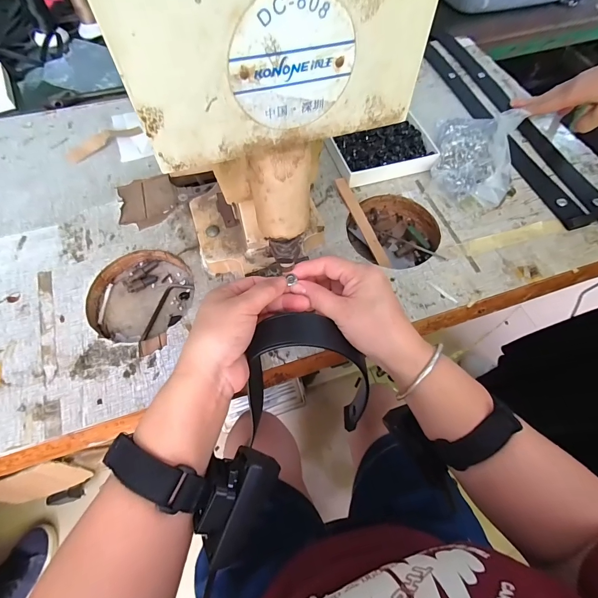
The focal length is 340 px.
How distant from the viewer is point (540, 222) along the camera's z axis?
1.378ft

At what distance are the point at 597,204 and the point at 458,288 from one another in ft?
0.781

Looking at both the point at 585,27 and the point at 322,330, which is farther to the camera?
the point at 585,27

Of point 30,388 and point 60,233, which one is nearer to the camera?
point 30,388

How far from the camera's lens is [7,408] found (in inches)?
12.33

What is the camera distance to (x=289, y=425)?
991 millimetres

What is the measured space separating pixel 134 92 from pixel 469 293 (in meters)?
0.366

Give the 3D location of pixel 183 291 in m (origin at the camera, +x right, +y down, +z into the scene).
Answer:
(-0.137, -0.009, 0.402)

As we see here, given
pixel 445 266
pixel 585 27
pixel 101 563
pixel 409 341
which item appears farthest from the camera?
pixel 585 27

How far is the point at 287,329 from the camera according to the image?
10.85 inches

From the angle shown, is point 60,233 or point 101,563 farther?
point 60,233

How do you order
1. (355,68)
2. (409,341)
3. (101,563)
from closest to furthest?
1. (355,68)
2. (101,563)
3. (409,341)

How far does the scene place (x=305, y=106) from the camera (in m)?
0.146

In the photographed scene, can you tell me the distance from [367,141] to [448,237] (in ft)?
0.561

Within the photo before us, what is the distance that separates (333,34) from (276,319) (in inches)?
7.61

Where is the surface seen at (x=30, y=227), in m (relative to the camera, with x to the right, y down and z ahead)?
(-0.328, -0.088, 0.414)

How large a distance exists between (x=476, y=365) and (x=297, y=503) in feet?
2.760

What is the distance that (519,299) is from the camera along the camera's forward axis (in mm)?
397

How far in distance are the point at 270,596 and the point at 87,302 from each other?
38.1 cm

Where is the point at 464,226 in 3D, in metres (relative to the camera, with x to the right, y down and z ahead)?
(0.210, -0.092, 0.421)

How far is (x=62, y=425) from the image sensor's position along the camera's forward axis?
30.8 centimetres

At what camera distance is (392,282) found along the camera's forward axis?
15.13 inches

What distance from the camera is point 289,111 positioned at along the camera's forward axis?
0.477 feet
